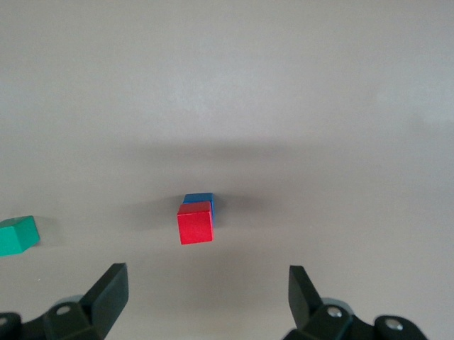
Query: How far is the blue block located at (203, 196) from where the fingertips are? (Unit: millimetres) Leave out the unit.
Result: 314
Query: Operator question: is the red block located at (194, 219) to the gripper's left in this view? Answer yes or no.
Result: Yes.
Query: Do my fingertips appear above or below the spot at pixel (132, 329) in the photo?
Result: Above.
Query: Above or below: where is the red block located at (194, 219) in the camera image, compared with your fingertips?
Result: Above.
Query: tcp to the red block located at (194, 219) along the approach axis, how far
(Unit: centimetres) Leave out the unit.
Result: 23.4
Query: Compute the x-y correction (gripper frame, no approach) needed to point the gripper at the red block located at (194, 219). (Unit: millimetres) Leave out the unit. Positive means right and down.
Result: (-37, 38)
